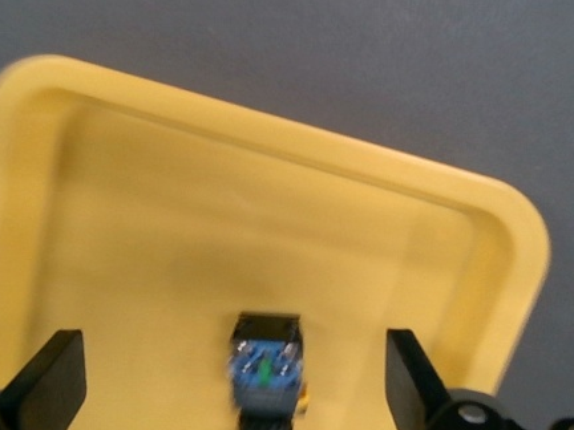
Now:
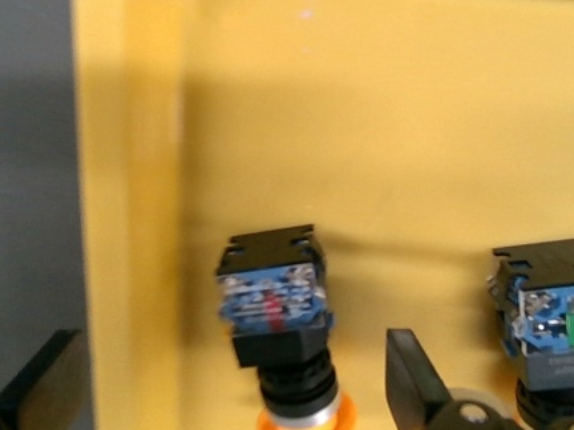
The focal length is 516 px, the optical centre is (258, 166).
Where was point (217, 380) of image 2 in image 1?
hidden
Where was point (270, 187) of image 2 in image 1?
[100, 244]
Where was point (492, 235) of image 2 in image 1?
[241, 303]
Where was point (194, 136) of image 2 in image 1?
[56, 201]
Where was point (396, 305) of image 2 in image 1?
[175, 341]
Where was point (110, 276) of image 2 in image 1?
out of view
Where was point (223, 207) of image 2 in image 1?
[68, 252]
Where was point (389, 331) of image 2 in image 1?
on the gripper
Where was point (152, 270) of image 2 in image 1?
[8, 285]
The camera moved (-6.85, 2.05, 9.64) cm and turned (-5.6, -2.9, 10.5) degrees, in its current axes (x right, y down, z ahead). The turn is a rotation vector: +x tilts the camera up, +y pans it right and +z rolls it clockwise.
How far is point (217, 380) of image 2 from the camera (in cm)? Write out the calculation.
Same point in image 1: hidden, so can't triangulate
Depth by eye ≈ 21.7 cm
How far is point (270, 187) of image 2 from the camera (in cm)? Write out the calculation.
Same point in image 1: (100, 244)
Lens distortion: small
With the camera's turn undone = (100, 244) rotated by (5.6, 2.9, -10.5) degrees = (142, 217)
Shift in x = 142 − 270 = -128 px
Pixels from centre = 142 − 258 = -116 px
Depth = (focal length × move right − pixels from centre × move ahead) ÷ shift = (516 × (-6.85) − (-116) × 9.64) ÷ (-128) = (-3534.6 − (-1118.24)) ÷ (-128) = -2416.36 ÷ (-128) = 18.9 cm
